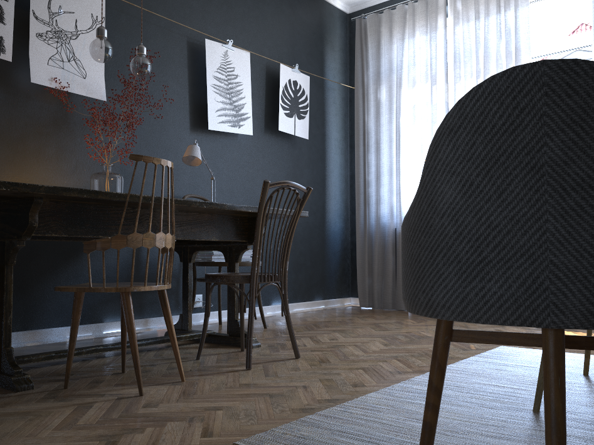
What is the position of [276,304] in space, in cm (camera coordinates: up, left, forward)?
(-69, 17, 465)

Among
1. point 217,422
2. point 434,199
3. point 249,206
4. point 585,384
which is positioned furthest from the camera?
point 249,206

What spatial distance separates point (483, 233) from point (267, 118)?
3.79m

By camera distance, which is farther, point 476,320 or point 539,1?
point 539,1

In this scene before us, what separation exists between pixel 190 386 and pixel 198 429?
53 cm

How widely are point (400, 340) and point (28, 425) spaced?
213 cm

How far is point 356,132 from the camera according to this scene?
17.5 ft

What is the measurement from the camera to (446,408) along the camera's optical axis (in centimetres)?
174

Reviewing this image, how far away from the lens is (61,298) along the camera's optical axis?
10.5 feet

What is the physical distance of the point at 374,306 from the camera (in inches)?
202

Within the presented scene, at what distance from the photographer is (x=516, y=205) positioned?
3.24 feet

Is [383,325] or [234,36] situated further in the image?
[234,36]

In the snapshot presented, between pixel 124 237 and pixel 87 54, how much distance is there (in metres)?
1.81

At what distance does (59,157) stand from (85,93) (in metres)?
0.40

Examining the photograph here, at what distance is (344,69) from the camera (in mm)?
5602

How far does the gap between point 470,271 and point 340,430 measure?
70cm

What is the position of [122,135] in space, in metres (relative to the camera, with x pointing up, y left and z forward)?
(0.56, 1.12, 3.56)

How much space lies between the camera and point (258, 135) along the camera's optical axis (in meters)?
4.56

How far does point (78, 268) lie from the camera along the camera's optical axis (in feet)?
10.8

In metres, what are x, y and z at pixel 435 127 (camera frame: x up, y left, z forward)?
(0.82, -1.19, 4.81)

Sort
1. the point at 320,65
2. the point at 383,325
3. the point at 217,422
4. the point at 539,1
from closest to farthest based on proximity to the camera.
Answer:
the point at 217,422 → the point at 383,325 → the point at 539,1 → the point at 320,65

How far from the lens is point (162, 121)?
12.5 feet

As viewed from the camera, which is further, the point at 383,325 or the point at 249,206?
the point at 383,325
